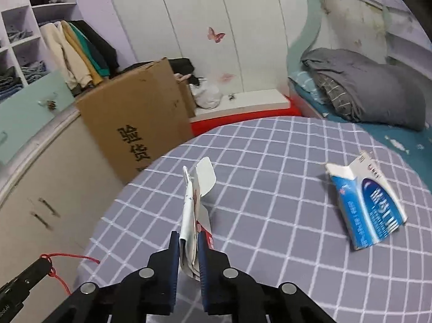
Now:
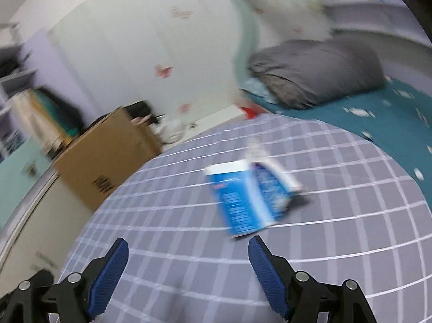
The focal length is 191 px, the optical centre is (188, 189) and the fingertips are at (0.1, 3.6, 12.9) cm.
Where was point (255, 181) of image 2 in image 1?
[363, 195]
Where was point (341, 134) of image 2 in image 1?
[414, 175]
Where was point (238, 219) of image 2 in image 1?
[360, 231]
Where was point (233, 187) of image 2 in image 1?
[350, 196]
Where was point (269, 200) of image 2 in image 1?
[376, 220]
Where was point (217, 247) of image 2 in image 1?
[337, 254]
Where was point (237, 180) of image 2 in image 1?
[350, 189]
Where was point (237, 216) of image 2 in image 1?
[359, 228]
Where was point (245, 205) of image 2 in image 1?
[360, 217]
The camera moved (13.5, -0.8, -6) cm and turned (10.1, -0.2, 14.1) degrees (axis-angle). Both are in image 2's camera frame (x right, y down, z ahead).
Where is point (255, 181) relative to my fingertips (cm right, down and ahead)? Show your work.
Same point in image 1: (363, 195)
Lens distortion: too large to triangulate
Depth by eye ≈ 20.4 cm
Right of the camera ≈ 7.6 cm
Down from the camera ≈ -1.0 cm
Offset = (right, down, depth) − fingertips = (7.6, -1.0, 20.4) − (0.1, 3.6, 12.9) = (7.5, -4.6, 7.5) cm
If I closed now, would that point be between the fingertips? no
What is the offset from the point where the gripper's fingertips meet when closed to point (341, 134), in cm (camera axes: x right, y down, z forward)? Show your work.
Same point in image 1: (414, 175)
Lens distortion: too large to triangulate
Depth by eye ≈ 19.8 cm
Right of the camera ≈ 21.8 cm
Down from the camera ≈ -7.9 cm
Offset = (right, down, depth) − fingertips = (21.8, -7.9, 19.8) − (0.1, 3.6, 12.9) = (21.7, -11.5, 6.9) cm
If I closed now, would that point be between the fingertips? no
